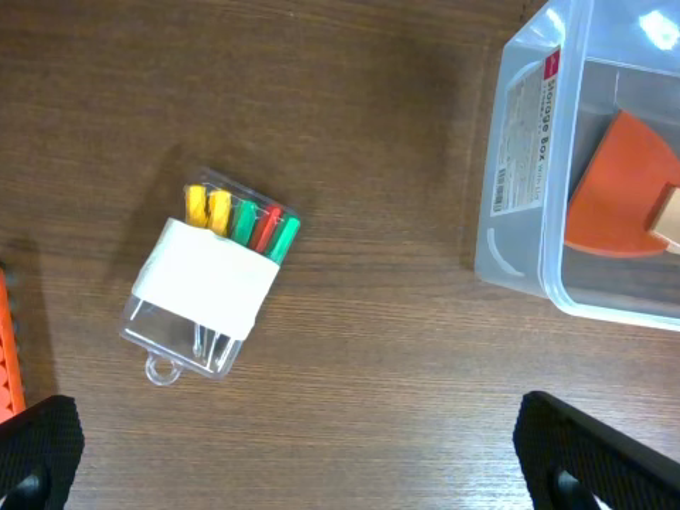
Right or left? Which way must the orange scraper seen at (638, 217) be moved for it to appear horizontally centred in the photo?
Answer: left
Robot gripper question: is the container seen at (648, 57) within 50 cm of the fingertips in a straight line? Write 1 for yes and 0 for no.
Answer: 1
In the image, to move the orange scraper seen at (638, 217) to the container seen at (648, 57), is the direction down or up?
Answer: up
